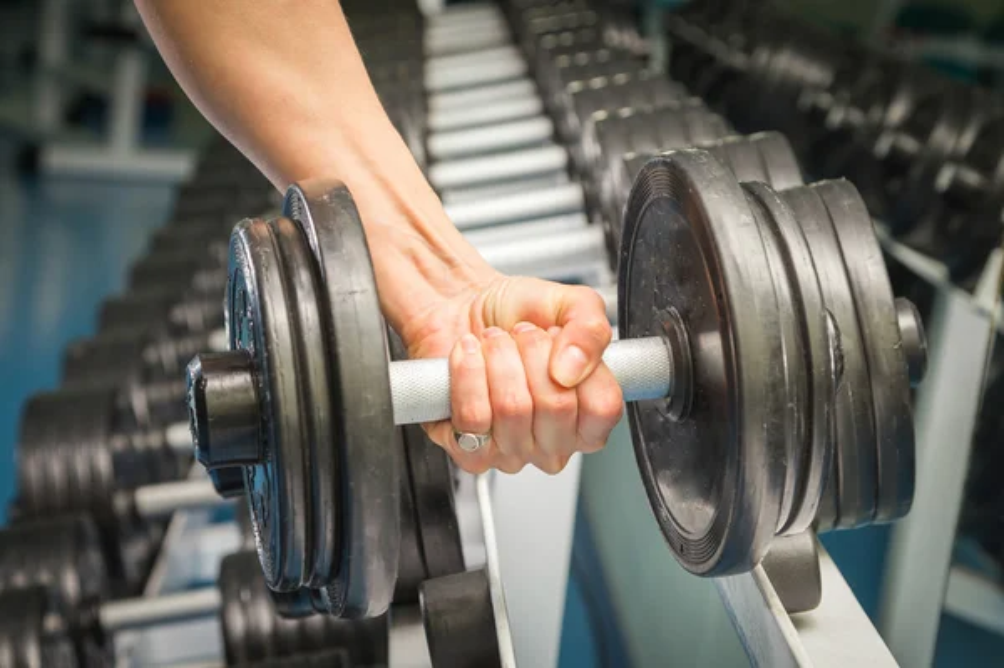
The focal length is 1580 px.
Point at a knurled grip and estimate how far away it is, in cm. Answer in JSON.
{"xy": [621, 360], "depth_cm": 78.1}
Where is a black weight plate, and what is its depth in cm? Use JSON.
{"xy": [353, 399], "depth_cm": 67.0}
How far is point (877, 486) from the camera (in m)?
0.855
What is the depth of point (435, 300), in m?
0.832
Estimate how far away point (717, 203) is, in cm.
71.0
